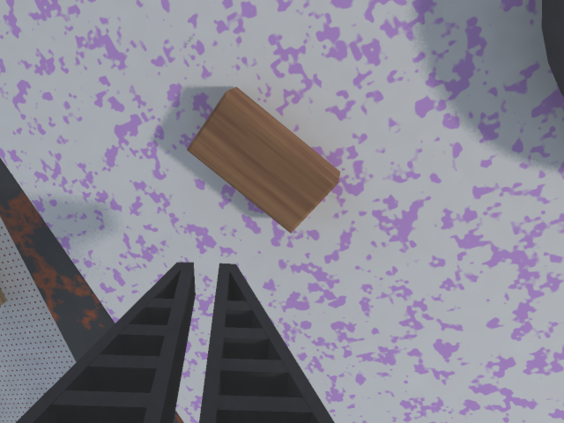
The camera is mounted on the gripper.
Q1. If you stretched a string from the block @ <263, 159> straight to the spot at <479, 128>, how long would it be, in inches? Round it. Number only.
A1. 3

Q2. Straight-line distance, the spot at <434, 88> to the spot at <31, 26>, in inches? Round it. Number only.
A2. 6

Q3. Which is the more distant of the block @ <263, 159> and the spot at <111, 159>?
A3. spot at <111, 159>

Q4. Which one's nearer, the spot at <356, 11> or the spot at <143, 112>?
A4. spot at <356, 11>

Q5. Depth of the spot at <434, 88> from the viewer, in inches? Round it. Number only.
A5. 5

Q6. distance from camera to the spot at <479, 128>, in inches? Round it. Number only.
A6. 5

